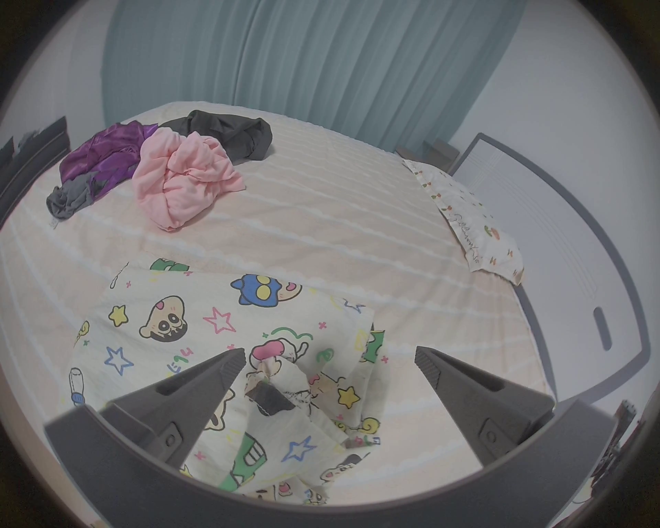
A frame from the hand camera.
the spot at (484, 235) observed depth: 17.2 inches
the spot at (317, 280) depth estimate: 9.6 inches
the spot at (316, 177) distance from viewpoint: 16.8 inches
the spot at (447, 143) / the spot at (427, 277) distance: 53.8 inches
the spot at (322, 103) depth beyond the spot at (427, 277): 25.1 inches
